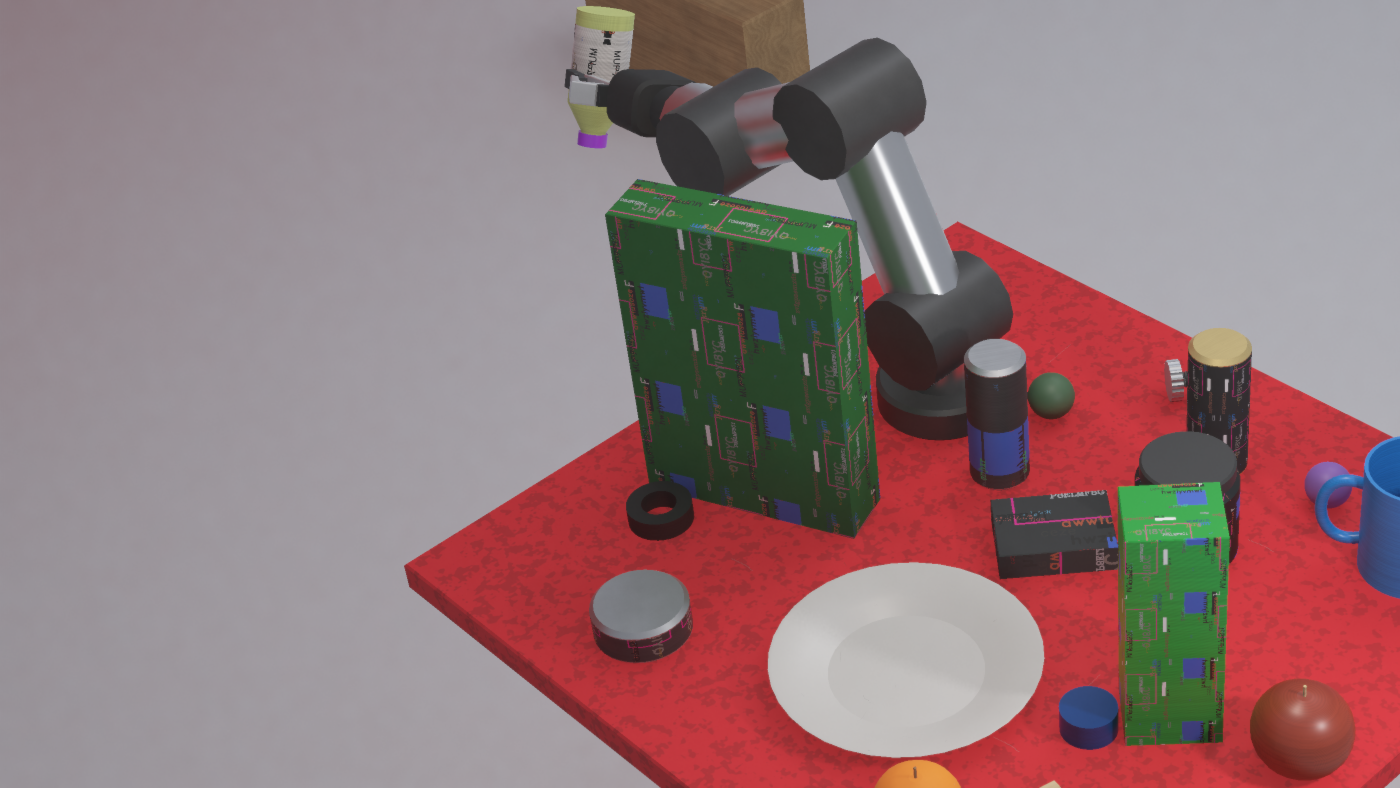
(1) What is the distance between the surface at 910,353 and the ball seen at 1051,395, measured point to point, in m?
Solution: Estimated: 0.14 m.
(2) Between the box seen at 748,353 and the bottle seen at 599,60, what's the distance, in m?
Solution: Close to 0.49 m.
(3) Say the depth of the box seen at 748,353. (in m)
Solution: 1.97 m from the camera.
(4) Give the depth of the ball seen at 1051,395 relative to the camera. (in m)
Solution: Approximately 2.12 m.
